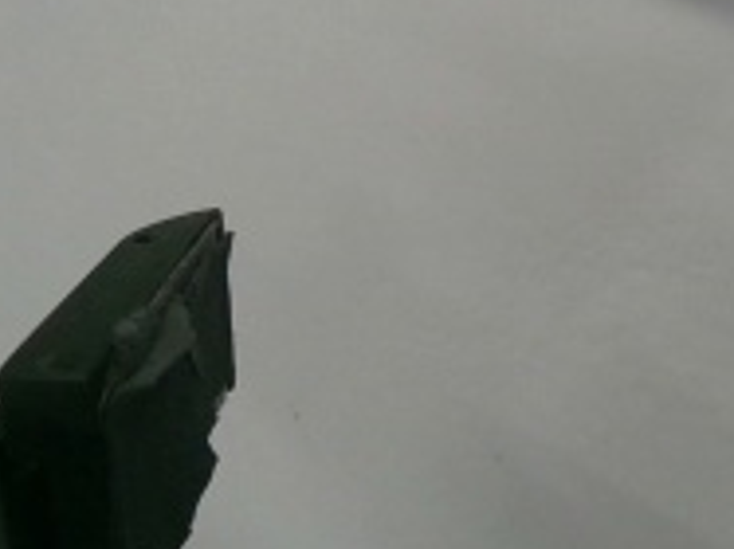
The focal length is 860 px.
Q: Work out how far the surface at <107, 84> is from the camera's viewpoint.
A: 22.7 cm
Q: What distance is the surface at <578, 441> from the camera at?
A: 16.1 cm
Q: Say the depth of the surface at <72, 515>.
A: 7.2 cm
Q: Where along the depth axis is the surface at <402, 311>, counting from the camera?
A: 18.0 cm
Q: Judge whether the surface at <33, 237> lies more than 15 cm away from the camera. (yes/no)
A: yes
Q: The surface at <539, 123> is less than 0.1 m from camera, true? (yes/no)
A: no
